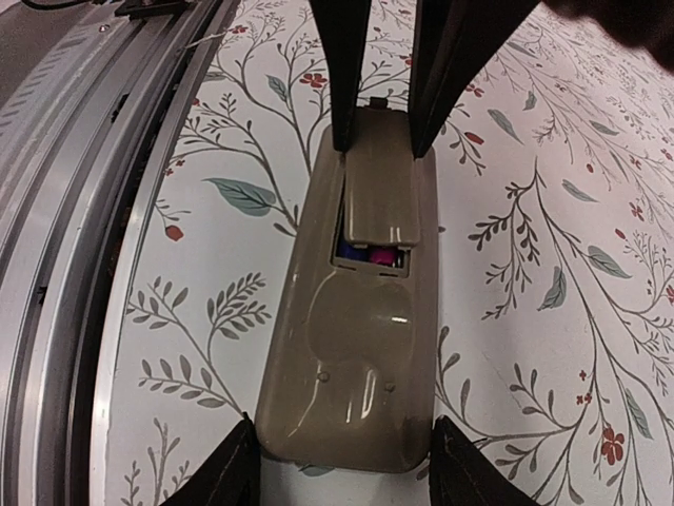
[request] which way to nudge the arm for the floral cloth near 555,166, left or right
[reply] right
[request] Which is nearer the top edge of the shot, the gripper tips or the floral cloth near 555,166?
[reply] the floral cloth near 555,166
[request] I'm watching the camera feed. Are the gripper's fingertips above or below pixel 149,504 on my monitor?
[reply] above
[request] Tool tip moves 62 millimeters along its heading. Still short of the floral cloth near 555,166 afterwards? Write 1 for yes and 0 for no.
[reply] 1
